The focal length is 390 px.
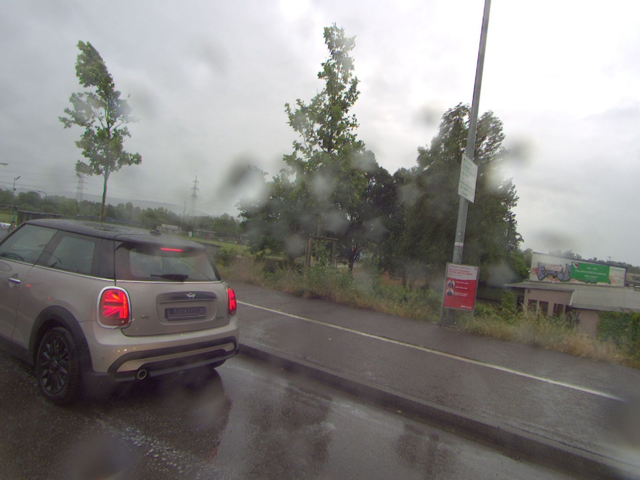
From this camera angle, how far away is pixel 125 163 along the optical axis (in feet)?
56.9

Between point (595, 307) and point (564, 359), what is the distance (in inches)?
478

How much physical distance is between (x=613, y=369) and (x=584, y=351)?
2.43 ft

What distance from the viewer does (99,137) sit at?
17.7 m

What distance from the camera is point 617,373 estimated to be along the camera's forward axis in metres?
5.70

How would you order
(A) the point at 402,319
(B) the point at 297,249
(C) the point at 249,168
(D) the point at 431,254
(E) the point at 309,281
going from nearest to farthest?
(A) the point at 402,319
(E) the point at 309,281
(D) the point at 431,254
(C) the point at 249,168
(B) the point at 297,249

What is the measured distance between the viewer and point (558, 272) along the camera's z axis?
48.6m

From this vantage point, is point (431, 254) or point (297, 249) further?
point (297, 249)

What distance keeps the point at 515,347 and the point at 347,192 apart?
585 centimetres

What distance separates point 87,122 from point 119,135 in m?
1.46

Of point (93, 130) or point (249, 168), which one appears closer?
point (93, 130)

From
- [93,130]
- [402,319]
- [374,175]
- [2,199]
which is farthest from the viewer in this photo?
[374,175]

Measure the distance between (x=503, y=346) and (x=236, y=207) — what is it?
4002 cm

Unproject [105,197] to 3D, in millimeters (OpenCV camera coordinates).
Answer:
(-9312, -1752, 17760)

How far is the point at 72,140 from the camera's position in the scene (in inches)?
838

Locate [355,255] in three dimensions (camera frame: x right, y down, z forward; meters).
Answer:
(3.85, 1.57, 42.62)

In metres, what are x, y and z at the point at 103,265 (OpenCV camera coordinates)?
(-1.81, 0.21, 3.40)

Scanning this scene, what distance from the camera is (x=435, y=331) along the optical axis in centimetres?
740

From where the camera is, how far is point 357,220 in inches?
1887

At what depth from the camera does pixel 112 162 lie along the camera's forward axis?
17703 mm

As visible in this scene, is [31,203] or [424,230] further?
[424,230]

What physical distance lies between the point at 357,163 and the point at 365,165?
0.85 feet

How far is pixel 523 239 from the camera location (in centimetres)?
5013
